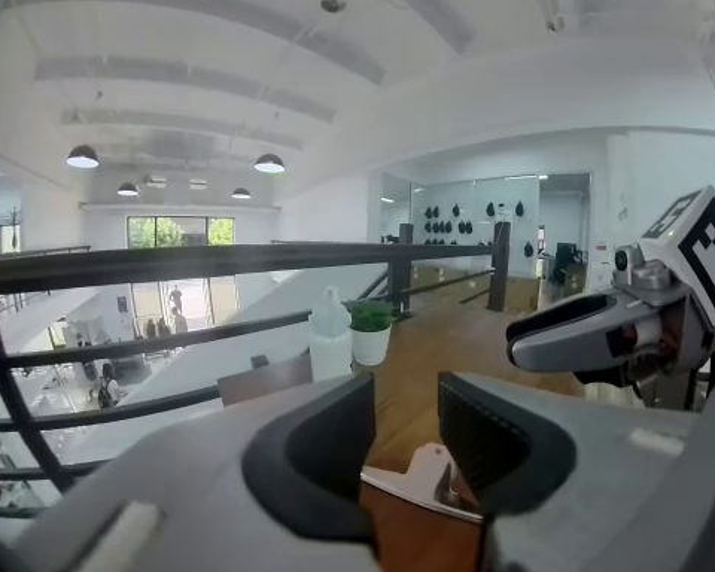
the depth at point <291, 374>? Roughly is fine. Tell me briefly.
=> It's 520 mm away.
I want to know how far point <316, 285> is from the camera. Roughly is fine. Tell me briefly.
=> Roughly 2278 mm.
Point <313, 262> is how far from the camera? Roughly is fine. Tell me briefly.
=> 739 mm from the camera.
